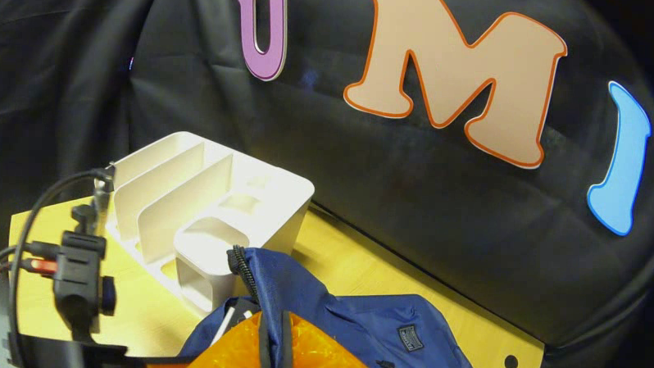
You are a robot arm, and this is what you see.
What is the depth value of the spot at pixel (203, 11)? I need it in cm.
50.2
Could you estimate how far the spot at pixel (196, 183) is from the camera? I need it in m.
0.400
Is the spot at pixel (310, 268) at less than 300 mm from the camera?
No.
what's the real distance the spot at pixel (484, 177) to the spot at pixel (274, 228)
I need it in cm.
37.0
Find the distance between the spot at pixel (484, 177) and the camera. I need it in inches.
16.2
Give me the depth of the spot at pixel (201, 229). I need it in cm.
30.5
